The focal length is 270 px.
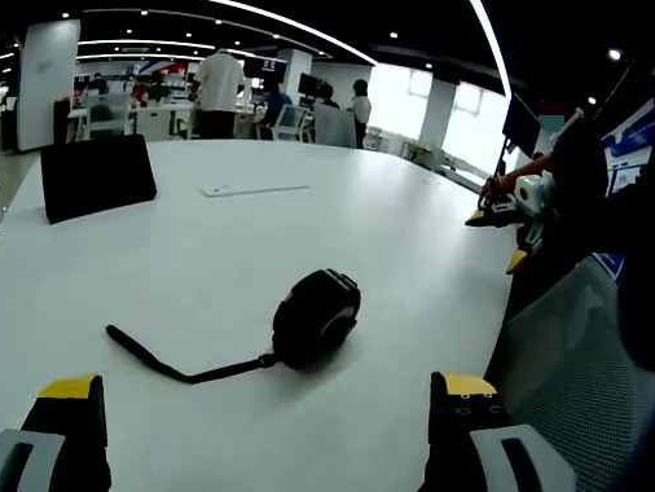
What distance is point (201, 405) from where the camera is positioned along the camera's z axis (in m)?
0.183

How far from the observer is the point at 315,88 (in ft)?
12.646

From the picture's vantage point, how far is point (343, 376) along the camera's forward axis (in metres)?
0.255

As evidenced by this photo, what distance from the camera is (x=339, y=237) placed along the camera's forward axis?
522 mm

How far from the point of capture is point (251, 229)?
0.457 meters

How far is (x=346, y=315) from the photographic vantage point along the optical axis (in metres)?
0.243

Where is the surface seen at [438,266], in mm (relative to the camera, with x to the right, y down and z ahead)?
(228, 40, 533)

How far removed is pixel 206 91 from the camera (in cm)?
246.4

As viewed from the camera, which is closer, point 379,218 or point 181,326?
point 181,326

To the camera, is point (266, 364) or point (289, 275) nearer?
point (266, 364)

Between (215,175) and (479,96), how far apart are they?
227.69 inches

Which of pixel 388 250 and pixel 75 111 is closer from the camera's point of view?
pixel 388 250

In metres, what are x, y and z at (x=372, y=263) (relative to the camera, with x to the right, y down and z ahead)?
(0.077, 0.030, 0.467)

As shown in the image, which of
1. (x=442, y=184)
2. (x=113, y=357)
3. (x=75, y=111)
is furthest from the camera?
(x=75, y=111)

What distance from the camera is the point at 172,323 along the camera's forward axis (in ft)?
0.802

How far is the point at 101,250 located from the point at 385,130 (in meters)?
6.407

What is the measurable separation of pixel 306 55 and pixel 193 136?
4799mm

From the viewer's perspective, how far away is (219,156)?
842 mm

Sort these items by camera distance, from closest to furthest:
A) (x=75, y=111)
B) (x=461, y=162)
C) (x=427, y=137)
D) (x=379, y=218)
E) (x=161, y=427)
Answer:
(x=161, y=427)
(x=379, y=218)
(x=75, y=111)
(x=461, y=162)
(x=427, y=137)

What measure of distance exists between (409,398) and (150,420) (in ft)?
0.799

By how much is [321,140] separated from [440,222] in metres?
1.202

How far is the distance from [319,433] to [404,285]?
0.939 ft

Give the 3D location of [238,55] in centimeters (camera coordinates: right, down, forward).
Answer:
(-200.0, -482.6, 545.5)
